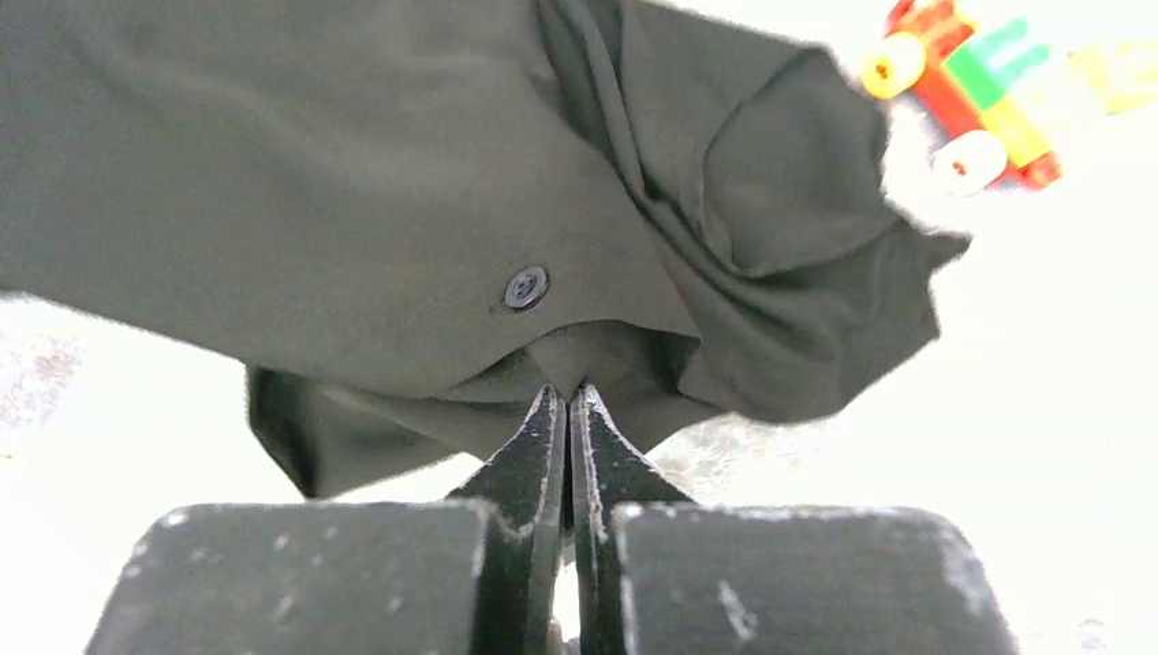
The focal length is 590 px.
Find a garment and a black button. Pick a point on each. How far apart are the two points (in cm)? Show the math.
Garment: at (299, 171), depth ~ 24.1 cm
Black button: at (529, 285), depth ~ 23.0 cm
Gap across the image ~ 10.6 cm
Depth gap = 24.1 - 23.0 = 1.1 cm
Straight-line distance = sqrt(gap across the image**2 + depth gap**2) = sqrt(10.6**2 + 1.1**2) = 10.7 cm
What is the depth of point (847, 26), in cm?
32.5
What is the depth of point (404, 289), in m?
0.231
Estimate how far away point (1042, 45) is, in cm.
26.9
